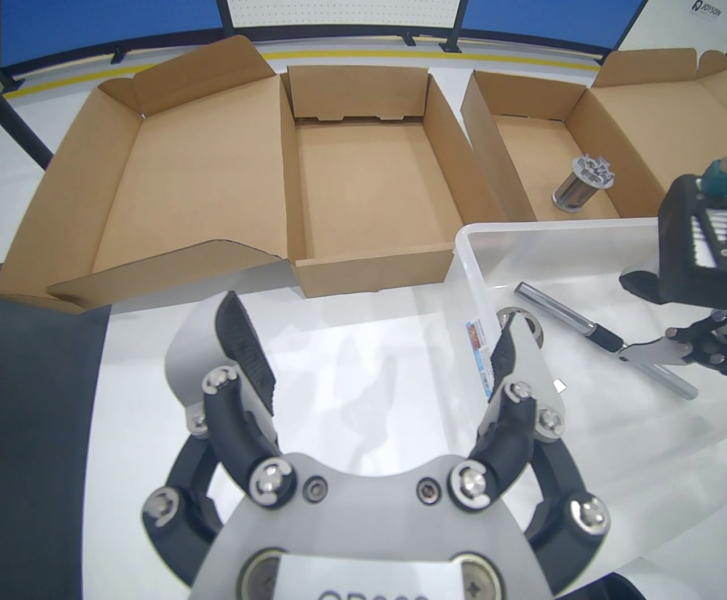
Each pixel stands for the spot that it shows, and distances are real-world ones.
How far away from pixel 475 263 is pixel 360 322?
123mm

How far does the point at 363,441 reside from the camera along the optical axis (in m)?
0.234

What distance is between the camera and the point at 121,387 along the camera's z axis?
0.240 m

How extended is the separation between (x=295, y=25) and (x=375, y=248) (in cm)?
177.4

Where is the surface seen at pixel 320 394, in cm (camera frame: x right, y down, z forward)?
(-3.4, 8.3, 24.7)

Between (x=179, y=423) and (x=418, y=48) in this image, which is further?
(x=418, y=48)

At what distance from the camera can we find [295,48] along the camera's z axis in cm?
137.9

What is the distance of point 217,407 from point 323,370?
183 mm

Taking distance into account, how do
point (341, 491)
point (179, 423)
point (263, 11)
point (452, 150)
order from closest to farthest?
point (341, 491) → point (179, 423) → point (452, 150) → point (263, 11)

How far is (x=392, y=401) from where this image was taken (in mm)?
249

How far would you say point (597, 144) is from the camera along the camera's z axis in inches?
15.64

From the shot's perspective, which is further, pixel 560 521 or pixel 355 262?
pixel 355 262

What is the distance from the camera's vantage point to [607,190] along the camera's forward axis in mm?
388

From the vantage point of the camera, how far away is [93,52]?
123.5 cm

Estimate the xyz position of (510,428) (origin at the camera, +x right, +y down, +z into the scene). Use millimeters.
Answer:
(42, 34, 73)

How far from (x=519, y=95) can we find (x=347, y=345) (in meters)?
0.497

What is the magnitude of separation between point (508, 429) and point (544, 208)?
1.319 ft

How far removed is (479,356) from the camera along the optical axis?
209 mm

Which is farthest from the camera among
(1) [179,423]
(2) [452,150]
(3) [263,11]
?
(3) [263,11]

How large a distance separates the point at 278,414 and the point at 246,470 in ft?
0.607

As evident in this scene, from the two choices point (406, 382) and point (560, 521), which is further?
point (406, 382)

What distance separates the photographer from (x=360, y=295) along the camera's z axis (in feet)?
0.954

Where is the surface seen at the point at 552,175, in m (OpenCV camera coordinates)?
(0.294, -0.193, 0.395)
